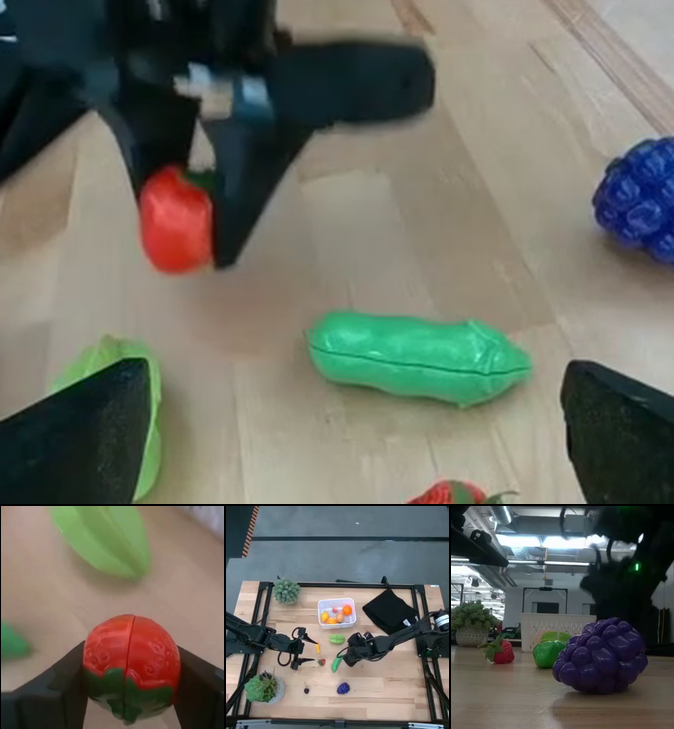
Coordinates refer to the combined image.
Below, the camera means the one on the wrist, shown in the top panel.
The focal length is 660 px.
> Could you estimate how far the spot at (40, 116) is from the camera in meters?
0.445
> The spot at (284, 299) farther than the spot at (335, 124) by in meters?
0.090
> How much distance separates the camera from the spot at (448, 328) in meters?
0.259
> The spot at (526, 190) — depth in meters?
0.344
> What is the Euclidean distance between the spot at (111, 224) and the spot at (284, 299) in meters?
0.129
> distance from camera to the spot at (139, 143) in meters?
0.292
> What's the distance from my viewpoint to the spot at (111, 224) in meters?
0.380
